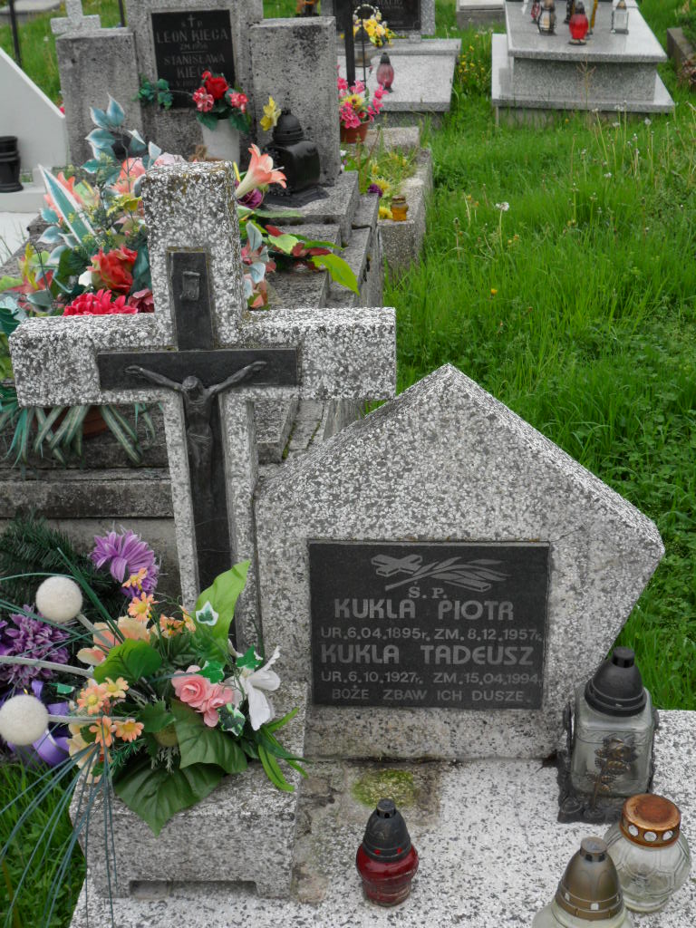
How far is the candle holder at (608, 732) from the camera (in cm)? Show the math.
Edges: (616, 647), (614, 799)
Actual size: about 24.1 cm
Size in the image = sqrt((616 - 614)^2 + (799 - 647)^2) = 152 px
Focal length: about 1390 px
Distance = focal length * actual size / size in the image = 1390 * 24.1 / 152 = 220.4 cm
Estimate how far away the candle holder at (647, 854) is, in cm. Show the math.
Edges: (646, 793), (646, 914)
Actual size: about 17.8 cm
Size in the image = 914 - 793 = 121 px
Distance = focal length * actual size / size in the image = 1390 * 17.8 / 121 = 204.5 cm
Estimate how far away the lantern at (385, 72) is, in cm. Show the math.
Edges: (385, 52), (385, 91)
Actual size: about 20.5 cm
Size in the image = 91 - 52 = 39 px
Distance = focal length * actual size / size in the image = 1390 * 20.5 / 39 = 730.6 cm
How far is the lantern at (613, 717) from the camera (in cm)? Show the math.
Edges: (623, 647), (619, 808)
Actual size: about 25.6 cm
Size in the image = sqrt((623 - 619)^2 + (808 - 647)^2) = 161 px
Distance = focal length * actual size / size in the image = 1390 * 25.6 / 161 = 221.0 cm
